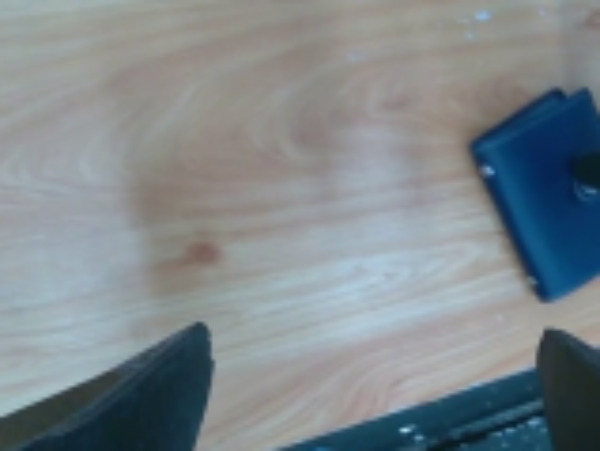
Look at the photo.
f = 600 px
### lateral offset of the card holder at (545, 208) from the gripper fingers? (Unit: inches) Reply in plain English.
The left/right displacement of the card holder at (545, 208) relative to the tool tip is 3.8 inches to the right.

